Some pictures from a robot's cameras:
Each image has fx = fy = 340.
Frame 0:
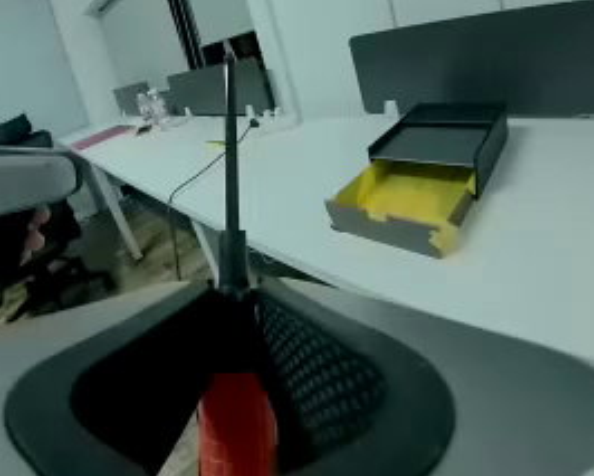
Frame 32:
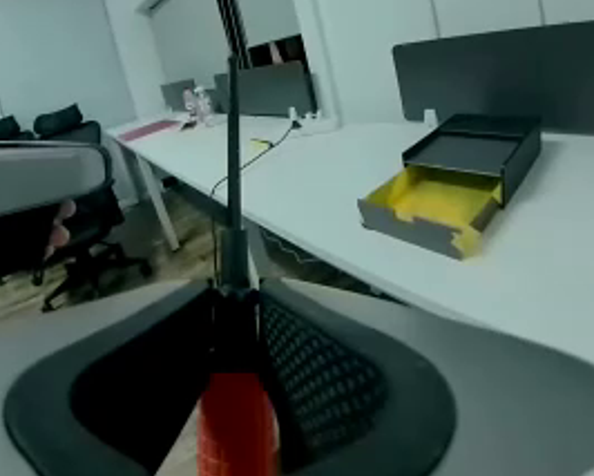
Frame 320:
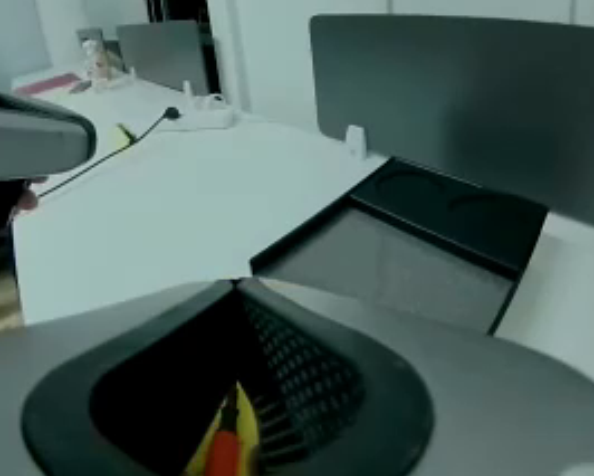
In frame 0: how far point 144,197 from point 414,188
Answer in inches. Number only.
102.2

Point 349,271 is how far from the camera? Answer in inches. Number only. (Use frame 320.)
13.3

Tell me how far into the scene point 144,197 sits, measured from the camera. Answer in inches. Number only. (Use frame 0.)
106.8

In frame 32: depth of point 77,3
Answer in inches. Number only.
79.2

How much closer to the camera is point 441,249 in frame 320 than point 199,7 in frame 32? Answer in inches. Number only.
58.7

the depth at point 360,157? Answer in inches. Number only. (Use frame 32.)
34.7

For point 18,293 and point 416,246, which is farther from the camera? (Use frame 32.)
point 18,293

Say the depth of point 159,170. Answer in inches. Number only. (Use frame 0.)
40.5

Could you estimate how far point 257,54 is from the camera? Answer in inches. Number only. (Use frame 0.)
57.5

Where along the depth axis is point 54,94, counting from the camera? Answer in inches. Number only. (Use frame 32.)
86.8

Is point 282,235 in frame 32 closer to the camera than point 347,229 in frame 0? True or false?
False

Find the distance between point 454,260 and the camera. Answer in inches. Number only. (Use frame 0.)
18.2

